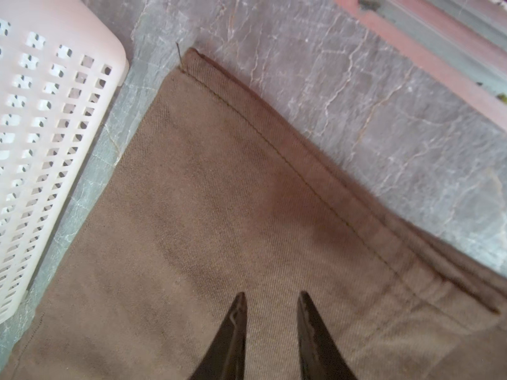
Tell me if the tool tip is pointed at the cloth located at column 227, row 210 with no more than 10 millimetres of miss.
no
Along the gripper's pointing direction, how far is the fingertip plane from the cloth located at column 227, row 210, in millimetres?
60 millimetres
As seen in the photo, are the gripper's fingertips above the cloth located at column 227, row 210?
no
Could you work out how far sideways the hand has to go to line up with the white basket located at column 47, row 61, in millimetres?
left 117 millimetres
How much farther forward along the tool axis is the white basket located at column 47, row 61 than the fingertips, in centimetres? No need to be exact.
7 centimetres
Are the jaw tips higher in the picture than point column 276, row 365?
yes
